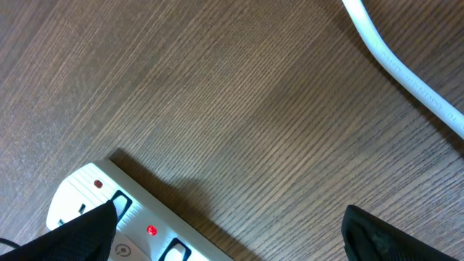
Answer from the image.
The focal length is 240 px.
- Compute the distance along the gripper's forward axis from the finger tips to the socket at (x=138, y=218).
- 4.8 centimetres ahead.
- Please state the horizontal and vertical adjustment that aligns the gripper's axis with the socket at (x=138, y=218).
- Move 6.3 centimetres to the left and 5.1 centimetres down.
